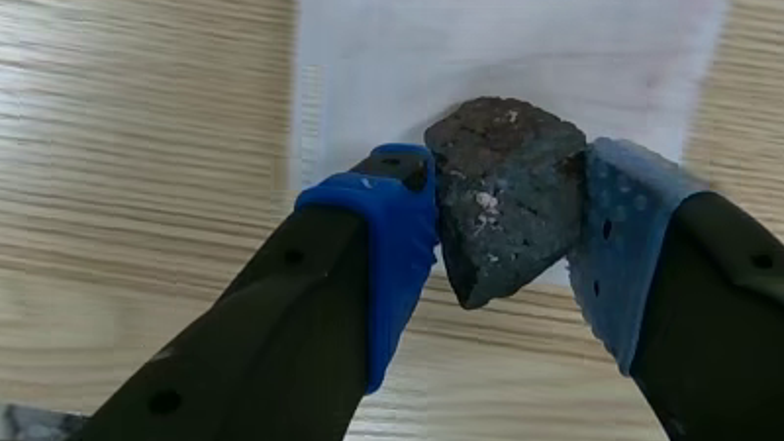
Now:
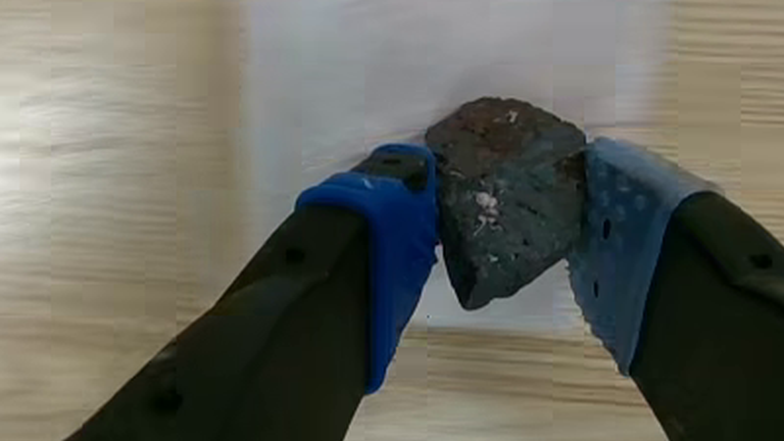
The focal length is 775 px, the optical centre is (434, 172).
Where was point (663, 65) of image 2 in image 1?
[721, 27]
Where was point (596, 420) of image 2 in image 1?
[609, 378]
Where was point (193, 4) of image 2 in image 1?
out of view
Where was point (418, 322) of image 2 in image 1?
hidden
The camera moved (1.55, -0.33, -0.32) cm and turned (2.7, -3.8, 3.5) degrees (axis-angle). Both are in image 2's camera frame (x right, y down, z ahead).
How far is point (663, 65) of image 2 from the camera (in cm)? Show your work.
Same point in image 1: (721, 27)
Lens distortion: small
Corrected for the turn = (721, 27) rotated by (-2.7, 3.8, -3.5) degrees = (770, 42)
Shift in x = 770 - 663 = 107 px
Pixels from centre = 770 - 434 = 336 px
Depth = (focal length × move right - pixels from centre × move ahead) / shift = (775 × 1.55 - 336 × (-0.32)) / 107 = (1201.25 - (-107.52)) / 107 = 1308.77 / 107 = 12.2 cm
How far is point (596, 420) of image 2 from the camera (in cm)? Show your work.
Same point in image 1: (609, 378)
Lens distortion: small
Corrected for the turn = (609, 378) rotated by (-2.7, 3.8, -3.5) degrees = (681, 409)
Shift in x = 681 - 596 = 85 px
Pixels from centre = 681 - 434 = 247 px
Depth = (focal length × move right - pixels from centre × move ahead) / shift = (775 × 1.55 - 247 × (-0.32)) / 85 = (1201.25 - (-79.04)) / 85 = 1280.29 / 85 = 15.1 cm
